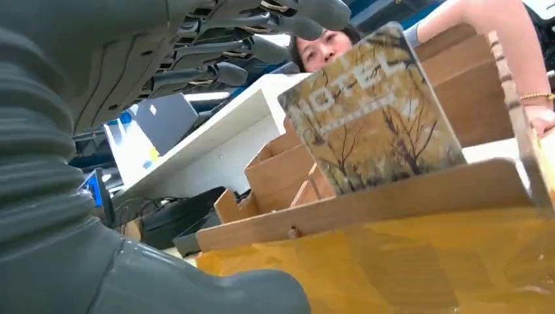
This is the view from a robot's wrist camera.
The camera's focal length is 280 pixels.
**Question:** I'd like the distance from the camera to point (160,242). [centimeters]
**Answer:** Approximately 76.8 centimetres.

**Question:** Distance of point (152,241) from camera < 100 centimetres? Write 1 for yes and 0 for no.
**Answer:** 1

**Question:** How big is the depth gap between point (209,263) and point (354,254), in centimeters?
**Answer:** Roughly 7.3 centimetres.

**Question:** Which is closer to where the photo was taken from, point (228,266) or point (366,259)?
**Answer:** Point (366,259) is nearer the lens.

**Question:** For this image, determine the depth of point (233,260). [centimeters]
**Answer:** About 18.8 centimetres from the camera.

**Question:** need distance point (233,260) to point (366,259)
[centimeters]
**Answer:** 9.6 centimetres or so.

